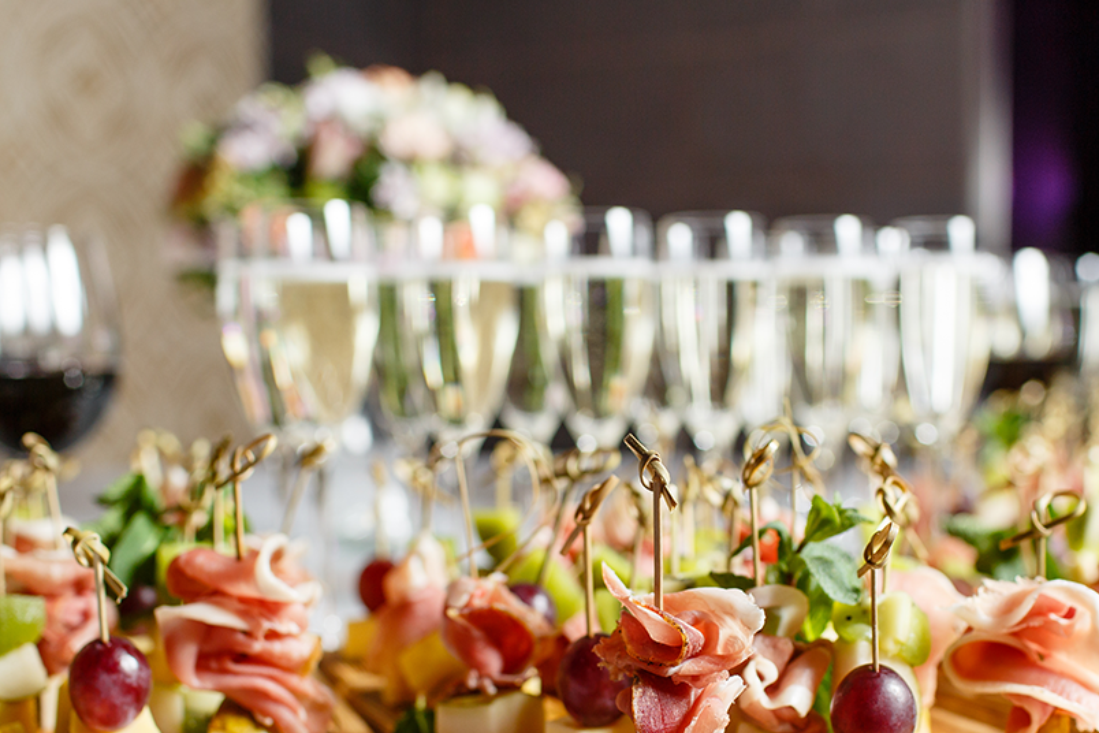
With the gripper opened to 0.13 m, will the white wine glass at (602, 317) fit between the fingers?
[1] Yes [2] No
1
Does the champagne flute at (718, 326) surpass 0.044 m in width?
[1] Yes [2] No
1
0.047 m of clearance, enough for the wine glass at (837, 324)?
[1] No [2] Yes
1
